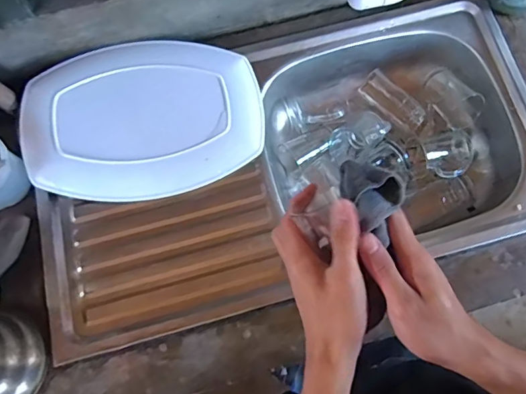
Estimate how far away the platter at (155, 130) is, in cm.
68.2
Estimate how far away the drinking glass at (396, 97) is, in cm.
80.5
